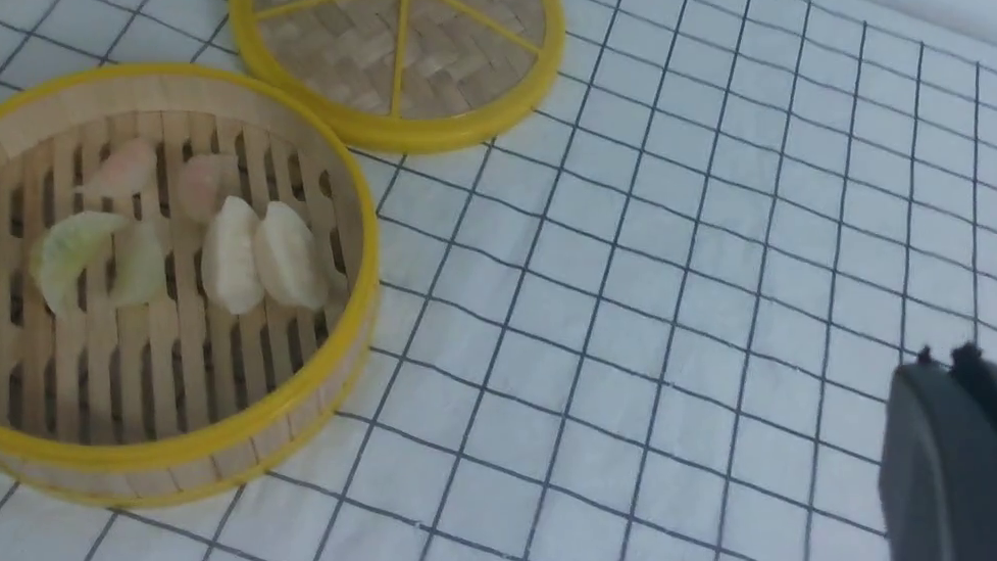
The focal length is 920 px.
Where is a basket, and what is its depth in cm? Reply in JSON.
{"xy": [351, 307], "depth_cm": 45.0}
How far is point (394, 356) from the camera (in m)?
0.51
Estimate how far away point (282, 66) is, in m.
0.57
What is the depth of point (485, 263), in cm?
55.3
